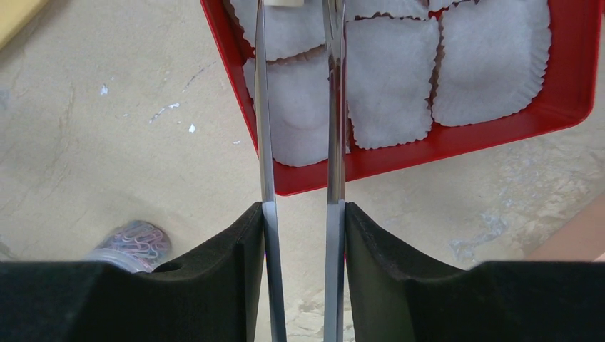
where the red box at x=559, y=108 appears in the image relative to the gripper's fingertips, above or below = Above
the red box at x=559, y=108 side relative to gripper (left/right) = Right
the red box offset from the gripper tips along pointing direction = 2.9 inches
